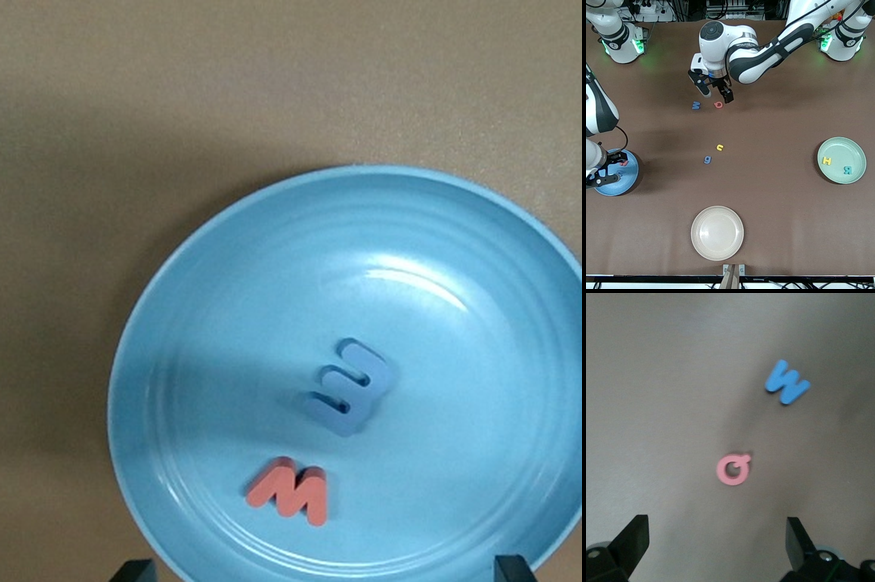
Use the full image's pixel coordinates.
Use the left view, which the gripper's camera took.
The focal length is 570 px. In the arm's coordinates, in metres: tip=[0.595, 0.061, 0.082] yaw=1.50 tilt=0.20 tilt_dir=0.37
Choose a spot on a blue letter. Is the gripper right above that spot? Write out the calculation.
Blue letter: pixel (350, 387)
Spot straight below the gripper: (320, 442)
Offset right in the picture ≈ 0.012 m
Offset up in the picture ≈ 0.027 m
Picture right, in the arm's axes = (cos(yaw), sin(yaw)) = (cos(1.50), sin(1.50)) = (0.071, 0.997)
Picture up, in the arm's axes = (-sin(yaw), cos(yaw)) = (-0.997, 0.071)
Move = offset right × picture right + offset up × picture up = 0.012 × (0.071, 0.997) + 0.027 × (-0.997, 0.071) = (-0.026, 0.014) m
Target = tip + move = (0.595, 0.061) + (-0.026, 0.014) = (0.569, 0.075) m
Length of the move = √((-0.026)² + 0.014²) = 0.030 m
Lined up (within 0.02 m)? 0.030 ≥ 0.02, so no
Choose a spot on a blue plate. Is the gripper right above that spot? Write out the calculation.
Blue plate: pixel (481, 327)
Spot straight below the gripper: (320, 442)
Offset right in the picture ≈ 0.067 m
Offset up in the picture ≈ 0.048 m
Picture right, in the arm's axes = (cos(yaw), sin(yaw)) = (cos(1.50), sin(1.50)) = (0.071, 0.997)
Picture up, in the arm's axes = (-sin(yaw), cos(yaw)) = (-0.997, 0.071)
Move = offset right × picture right + offset up × picture up = 0.067 × (0.071, 0.997) + 0.048 × (-0.997, 0.071) = (-0.043, 0.070) m
Target = tip + move = (0.595, 0.061) + (-0.043, 0.070) = (0.552, 0.131) m
Length of the move = √((-0.043)² + 0.070²) = 0.082 m
Lined up (within 0.02 m)? 0.082 ≥ 0.02, so no
